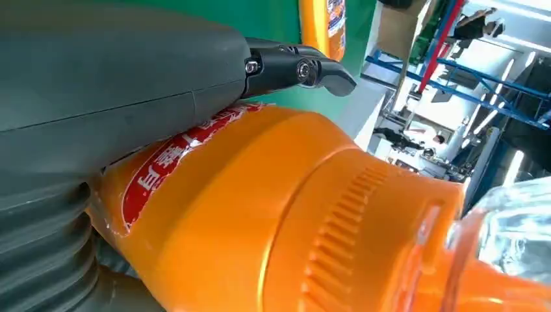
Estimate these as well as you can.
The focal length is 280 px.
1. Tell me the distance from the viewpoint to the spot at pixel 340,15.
43.2 cm
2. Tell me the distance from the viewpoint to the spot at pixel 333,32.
43.8 cm
